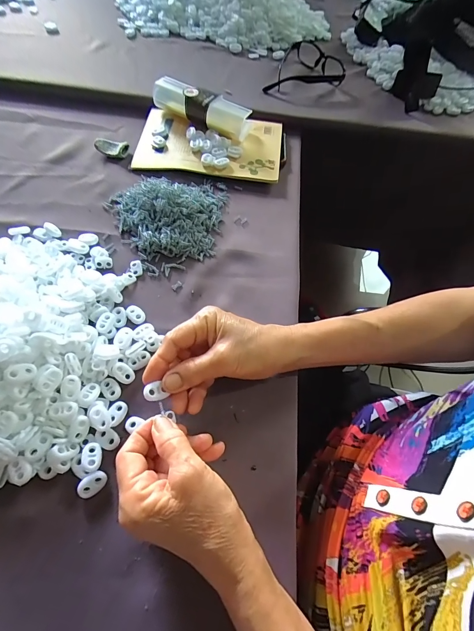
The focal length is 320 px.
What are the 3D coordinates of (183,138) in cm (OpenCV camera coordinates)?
(-7.9, -26.2, 47.1)

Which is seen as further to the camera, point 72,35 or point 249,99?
point 72,35

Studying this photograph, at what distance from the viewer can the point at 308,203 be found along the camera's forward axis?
664 millimetres

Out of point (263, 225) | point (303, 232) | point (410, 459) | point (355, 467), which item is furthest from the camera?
point (303, 232)

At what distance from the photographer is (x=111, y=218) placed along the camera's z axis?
40.3 centimetres

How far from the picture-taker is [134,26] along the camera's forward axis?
0.634 metres

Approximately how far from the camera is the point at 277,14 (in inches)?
25.17

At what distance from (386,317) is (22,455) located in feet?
1.091

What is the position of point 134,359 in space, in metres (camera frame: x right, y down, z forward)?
(-0.099, 0.043, 0.307)

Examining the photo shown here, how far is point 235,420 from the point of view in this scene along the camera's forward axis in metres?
0.289

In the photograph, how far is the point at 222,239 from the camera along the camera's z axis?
1.301 ft

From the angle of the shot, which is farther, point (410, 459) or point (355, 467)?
point (355, 467)

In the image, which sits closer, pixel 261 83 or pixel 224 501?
pixel 224 501

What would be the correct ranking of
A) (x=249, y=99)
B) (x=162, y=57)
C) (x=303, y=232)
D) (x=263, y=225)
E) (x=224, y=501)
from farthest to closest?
1. (x=303, y=232)
2. (x=162, y=57)
3. (x=249, y=99)
4. (x=263, y=225)
5. (x=224, y=501)

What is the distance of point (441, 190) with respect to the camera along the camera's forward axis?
0.587 metres

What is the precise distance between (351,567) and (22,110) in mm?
716

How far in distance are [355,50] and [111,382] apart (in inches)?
30.23

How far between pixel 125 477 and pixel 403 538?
18.3cm

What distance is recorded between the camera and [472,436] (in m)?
0.222

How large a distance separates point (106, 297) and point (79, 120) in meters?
0.351

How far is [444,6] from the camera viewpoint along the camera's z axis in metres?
0.584

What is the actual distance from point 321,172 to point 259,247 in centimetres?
29.7

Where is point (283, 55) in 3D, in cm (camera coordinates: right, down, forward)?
(8.9, -50.1, 61.1)
